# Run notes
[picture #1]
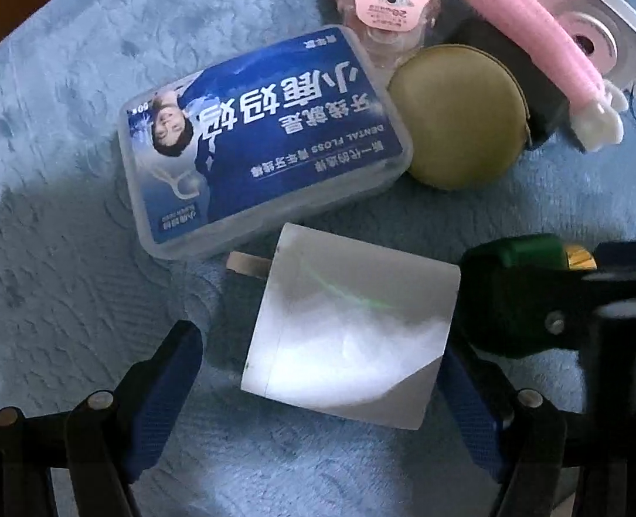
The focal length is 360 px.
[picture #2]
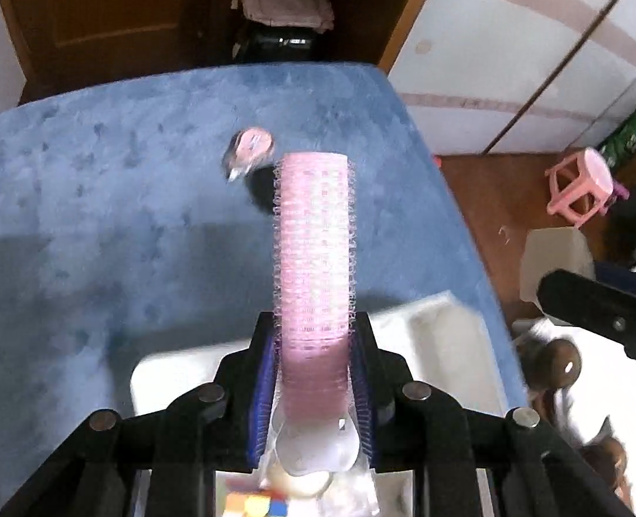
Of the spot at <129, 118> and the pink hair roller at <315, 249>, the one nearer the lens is the pink hair roller at <315, 249>.
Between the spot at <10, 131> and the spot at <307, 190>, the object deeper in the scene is the spot at <10, 131>.
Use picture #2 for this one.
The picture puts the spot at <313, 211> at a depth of 3.9 inches.
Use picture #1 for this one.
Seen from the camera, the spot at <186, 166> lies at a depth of 3.8 inches.
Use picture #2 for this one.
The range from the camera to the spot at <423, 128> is 45.6 inches.
